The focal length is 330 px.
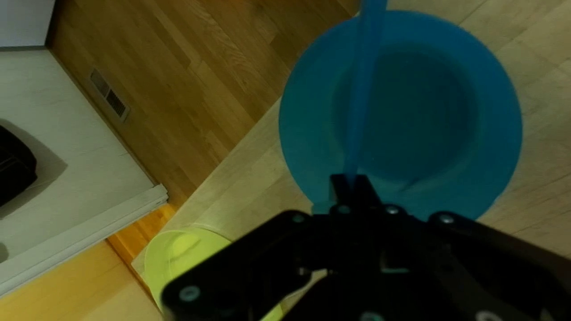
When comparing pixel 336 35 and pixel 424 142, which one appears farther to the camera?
pixel 424 142

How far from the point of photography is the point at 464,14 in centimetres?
16.8

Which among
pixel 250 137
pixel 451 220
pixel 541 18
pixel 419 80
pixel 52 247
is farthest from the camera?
pixel 52 247

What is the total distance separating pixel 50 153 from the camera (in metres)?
1.61

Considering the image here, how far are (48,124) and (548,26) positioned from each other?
80.56 inches

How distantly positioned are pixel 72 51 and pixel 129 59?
0.48 meters

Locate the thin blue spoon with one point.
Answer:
[363,89]

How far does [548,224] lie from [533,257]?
0.361 feet

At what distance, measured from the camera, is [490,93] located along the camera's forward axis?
0.513 ft

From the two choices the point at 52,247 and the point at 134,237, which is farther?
the point at 134,237

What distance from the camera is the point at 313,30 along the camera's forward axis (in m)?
1.11

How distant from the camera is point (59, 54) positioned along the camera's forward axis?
6.229ft

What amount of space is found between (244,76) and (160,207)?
1041 mm

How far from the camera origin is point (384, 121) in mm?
207

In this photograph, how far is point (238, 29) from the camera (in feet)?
4.13

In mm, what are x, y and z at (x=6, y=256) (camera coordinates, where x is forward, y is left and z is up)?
(1310, 1122, -379)

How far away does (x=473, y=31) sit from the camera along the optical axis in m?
0.17

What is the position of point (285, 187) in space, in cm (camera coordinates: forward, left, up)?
(26.6, 0.2, -2.1)
